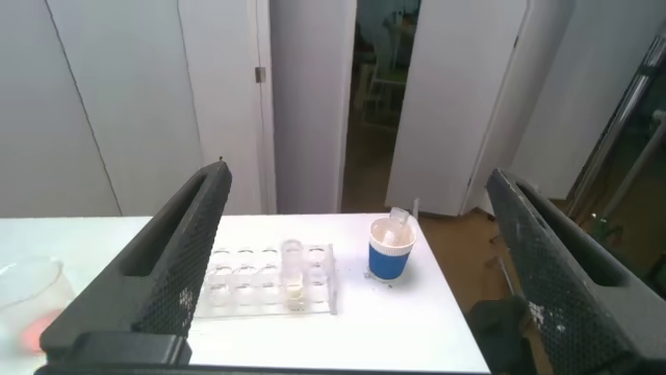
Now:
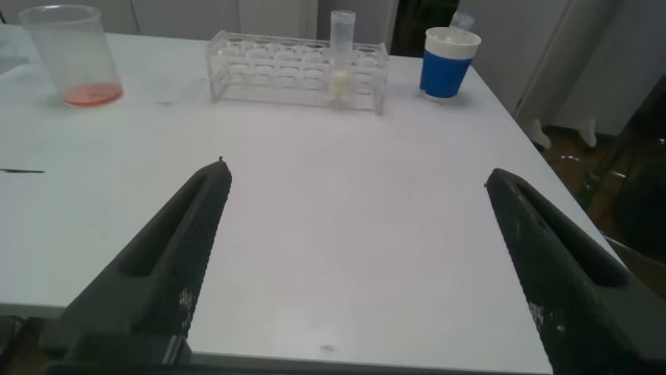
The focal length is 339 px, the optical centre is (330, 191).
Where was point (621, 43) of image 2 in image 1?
[546, 122]
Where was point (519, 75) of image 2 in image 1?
[465, 159]
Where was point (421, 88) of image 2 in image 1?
[370, 270]
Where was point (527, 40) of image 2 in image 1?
[466, 130]
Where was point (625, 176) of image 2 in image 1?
hidden
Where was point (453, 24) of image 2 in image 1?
[391, 214]
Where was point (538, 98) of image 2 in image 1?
[484, 175]
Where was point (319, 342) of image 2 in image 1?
out of view
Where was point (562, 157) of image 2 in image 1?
hidden
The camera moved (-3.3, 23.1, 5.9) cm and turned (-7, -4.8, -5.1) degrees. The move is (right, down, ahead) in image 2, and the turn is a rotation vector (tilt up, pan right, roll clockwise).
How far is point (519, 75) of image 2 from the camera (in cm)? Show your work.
Same point in image 1: (465, 159)
Lens distortion: small
Corrected for the turn = (465, 159) rotated by (7, 4.8, 5.1) degrees = (506, 129)
Shift in y = 129 - 75 = 54 px
Pixels from centre = 129 - 191 = -62 px
Depth = (focal length * move down - pixels from centre * move ahead) / shift = (339 * 23.1 - (-62) * 5.9) / 54 = (7830.9 - (-365.8)) / 54 = 8196.7 / 54 = 151.8 cm
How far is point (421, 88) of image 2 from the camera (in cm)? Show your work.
Same point in image 1: (370, 270)
Lens distortion: small
Corrected for the turn = (370, 270) rotated by (7, 4.8, 5.1) degrees = (393, 233)
Shift in y = 233 - 88 = 145 px
Pixels from centre = 233 - 191 = 42 px
Depth = (focal length * move down - pixels from centre * move ahead) / shift = (339 * 23.1 - 42 * 5.9) / 145 = (7830.9 - 247.8) / 145 = 7583.1 / 145 = 52.3 cm
